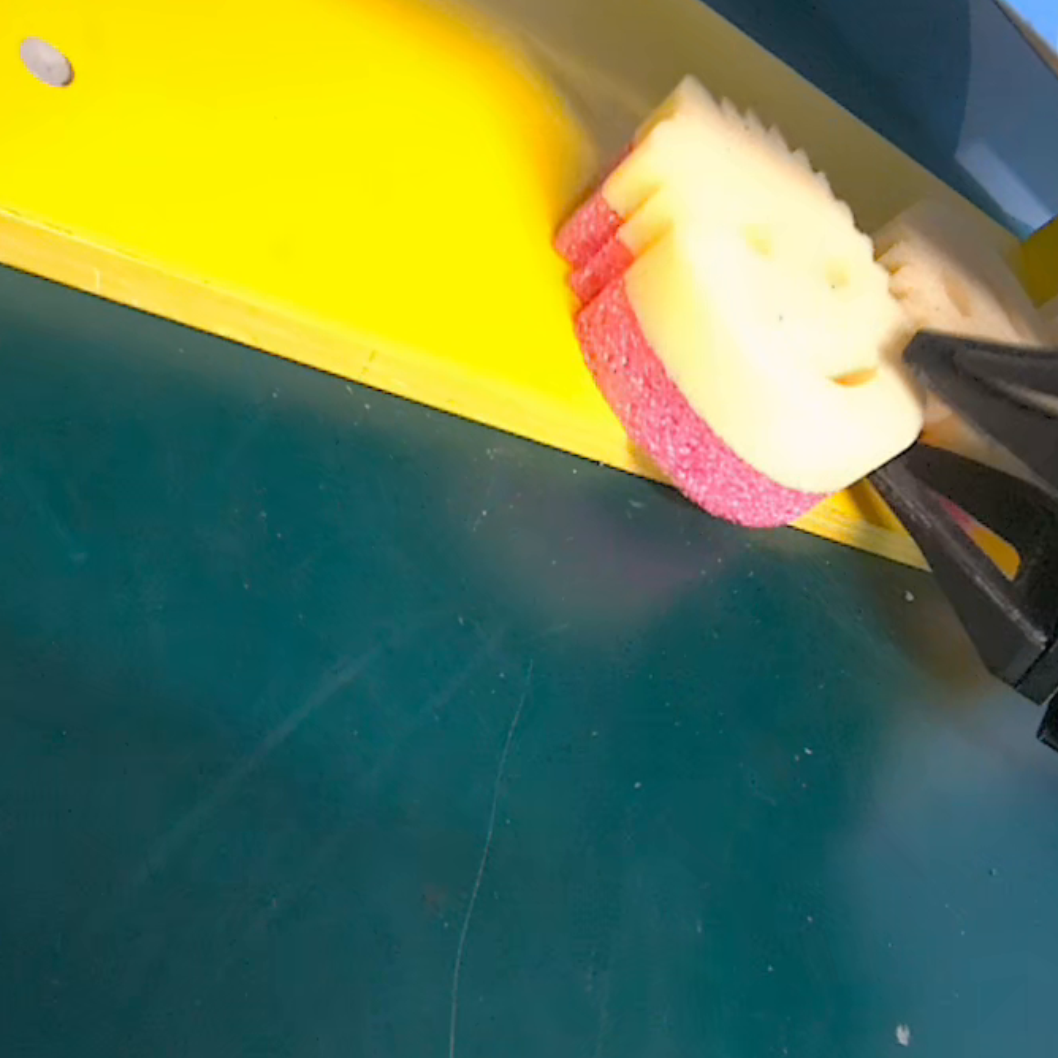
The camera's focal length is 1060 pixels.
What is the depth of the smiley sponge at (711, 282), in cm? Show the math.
Actual size ≈ 9.3 cm
Edge pixels: (623, 152), (849, 487)
Apparent size = √((849 − 623)² + (487 − 152)²) = 404 px
Depth = focal length × actual size / apparent size = 1060 × 9.3 / 404 = 24.4 cm
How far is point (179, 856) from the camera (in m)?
0.17
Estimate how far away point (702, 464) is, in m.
0.26
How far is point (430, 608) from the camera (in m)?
0.22
